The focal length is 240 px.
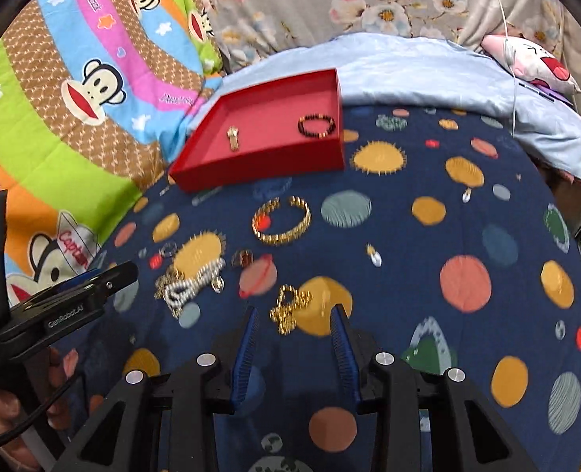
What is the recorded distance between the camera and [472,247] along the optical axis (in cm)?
16.4

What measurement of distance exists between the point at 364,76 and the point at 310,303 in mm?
527

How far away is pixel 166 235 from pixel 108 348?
0.162 metres

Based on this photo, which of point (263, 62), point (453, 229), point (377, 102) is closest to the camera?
point (453, 229)

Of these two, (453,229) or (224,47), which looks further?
(224,47)

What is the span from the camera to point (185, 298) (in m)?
0.209

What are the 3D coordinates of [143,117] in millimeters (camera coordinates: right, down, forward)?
(-394, -326, 515)

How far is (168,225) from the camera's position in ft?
1.001

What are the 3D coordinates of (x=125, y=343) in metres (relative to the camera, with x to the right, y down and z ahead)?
(-0.176, 0.109, 0.196)

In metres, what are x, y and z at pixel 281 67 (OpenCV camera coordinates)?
(-0.036, -0.633, 0.760)

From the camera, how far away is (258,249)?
0.756 ft

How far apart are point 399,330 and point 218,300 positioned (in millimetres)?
149

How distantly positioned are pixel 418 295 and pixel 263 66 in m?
1.053

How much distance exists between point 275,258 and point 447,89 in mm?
461

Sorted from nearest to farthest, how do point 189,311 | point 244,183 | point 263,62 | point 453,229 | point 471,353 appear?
point 471,353 < point 453,229 < point 189,311 < point 244,183 < point 263,62

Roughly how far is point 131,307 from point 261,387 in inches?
7.17

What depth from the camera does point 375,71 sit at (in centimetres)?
47.4

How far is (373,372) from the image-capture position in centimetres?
7.0

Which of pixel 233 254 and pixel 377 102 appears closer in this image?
pixel 233 254

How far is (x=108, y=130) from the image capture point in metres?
0.419

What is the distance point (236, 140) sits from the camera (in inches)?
15.15

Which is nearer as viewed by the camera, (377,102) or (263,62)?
(377,102)

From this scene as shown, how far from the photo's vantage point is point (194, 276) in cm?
21.6
